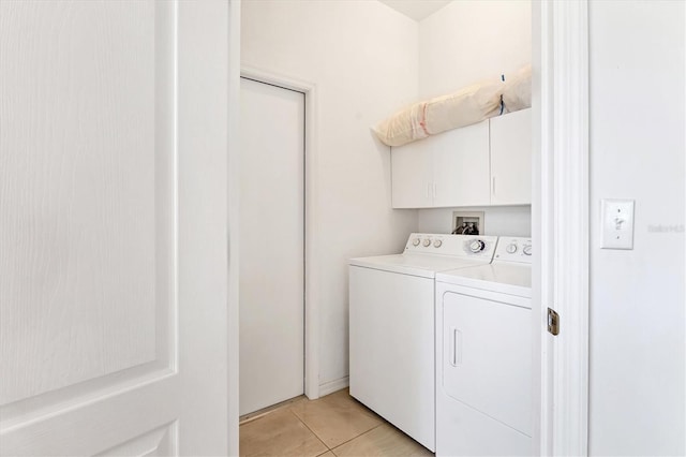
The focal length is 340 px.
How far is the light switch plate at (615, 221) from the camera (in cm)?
76.6
